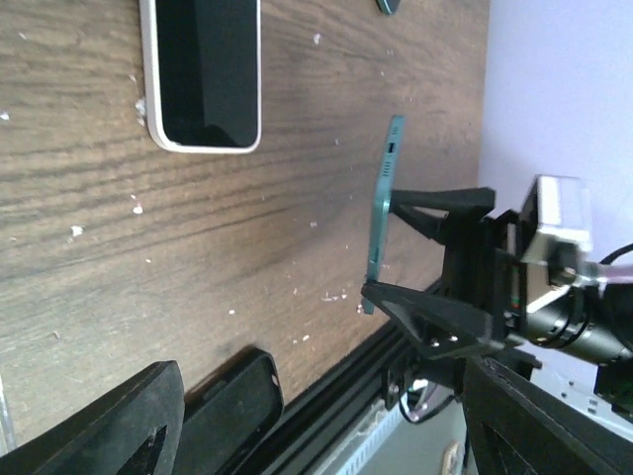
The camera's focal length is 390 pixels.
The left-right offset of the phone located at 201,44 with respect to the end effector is 68 millimeters to the left.
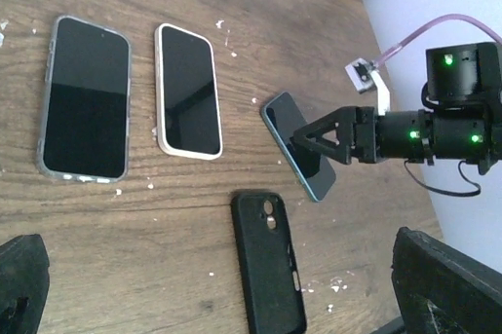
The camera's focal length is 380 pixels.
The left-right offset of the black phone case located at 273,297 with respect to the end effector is 57 millimeters to the right.
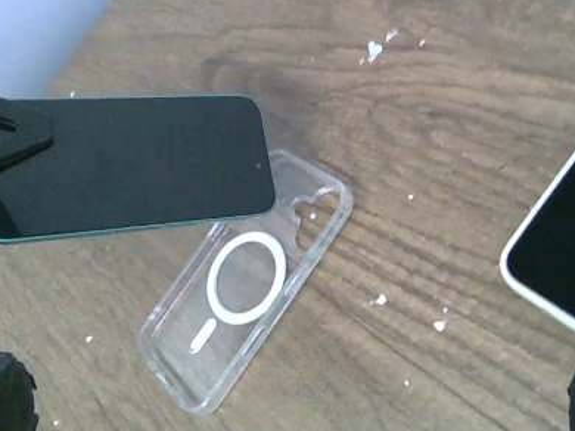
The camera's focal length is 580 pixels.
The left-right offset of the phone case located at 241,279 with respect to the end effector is 35 millimeters to the left.
